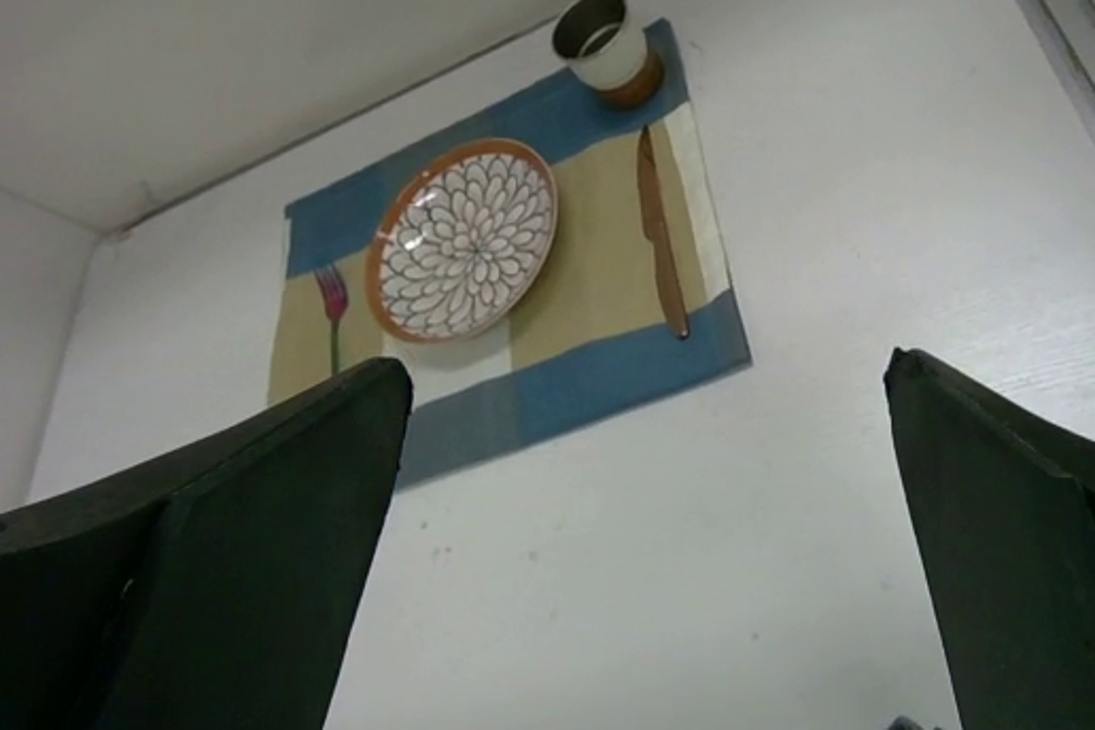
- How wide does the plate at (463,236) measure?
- 0.206m
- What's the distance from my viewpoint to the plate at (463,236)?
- 0.777m
